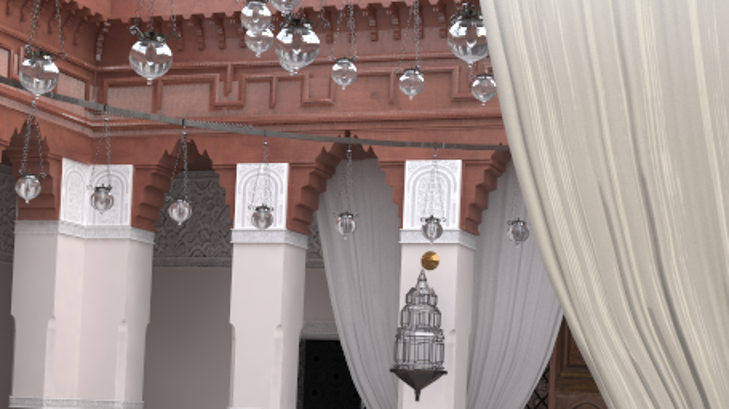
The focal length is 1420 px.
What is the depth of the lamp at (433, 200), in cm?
516.5
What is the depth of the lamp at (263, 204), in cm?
505.8
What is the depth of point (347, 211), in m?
5.095
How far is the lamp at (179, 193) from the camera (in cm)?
492.0
